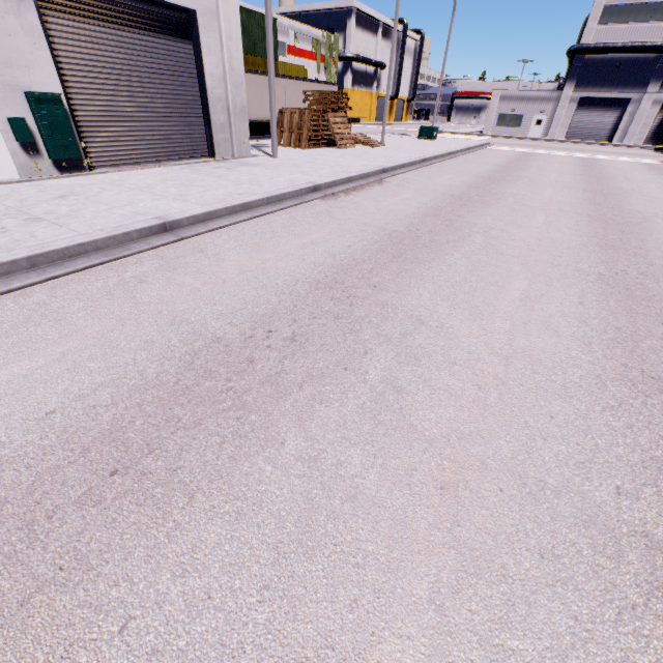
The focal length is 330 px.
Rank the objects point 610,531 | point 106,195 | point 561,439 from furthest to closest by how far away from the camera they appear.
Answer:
point 106,195 > point 561,439 > point 610,531

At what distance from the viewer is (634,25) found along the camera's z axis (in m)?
35.2

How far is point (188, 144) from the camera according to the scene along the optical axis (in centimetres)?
1300

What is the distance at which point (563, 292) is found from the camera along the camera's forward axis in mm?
4973

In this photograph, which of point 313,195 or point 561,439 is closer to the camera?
point 561,439

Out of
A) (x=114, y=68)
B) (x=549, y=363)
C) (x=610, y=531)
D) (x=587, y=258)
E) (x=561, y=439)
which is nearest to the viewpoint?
(x=610, y=531)

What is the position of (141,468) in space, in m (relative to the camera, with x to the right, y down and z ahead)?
(-1.32, 0.95, 2.30)

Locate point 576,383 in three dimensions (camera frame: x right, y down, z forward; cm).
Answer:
(240, 51, 325)

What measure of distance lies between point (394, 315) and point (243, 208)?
5.18 meters

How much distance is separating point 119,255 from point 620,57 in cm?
5551

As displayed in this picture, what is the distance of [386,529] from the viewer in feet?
6.68

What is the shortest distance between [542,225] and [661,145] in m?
48.4

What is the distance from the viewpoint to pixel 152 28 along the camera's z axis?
1073cm

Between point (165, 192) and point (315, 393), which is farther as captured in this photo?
point (165, 192)

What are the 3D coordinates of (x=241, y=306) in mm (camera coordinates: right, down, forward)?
(-1139, -323, 4215)

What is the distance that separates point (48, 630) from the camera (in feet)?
5.20

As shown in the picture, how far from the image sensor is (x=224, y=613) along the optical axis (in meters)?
1.67

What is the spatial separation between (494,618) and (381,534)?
663mm

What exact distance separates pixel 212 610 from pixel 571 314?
497 centimetres

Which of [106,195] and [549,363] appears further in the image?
[106,195]

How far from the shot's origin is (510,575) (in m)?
1.86

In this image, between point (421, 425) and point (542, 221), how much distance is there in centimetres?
818

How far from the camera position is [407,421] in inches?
109
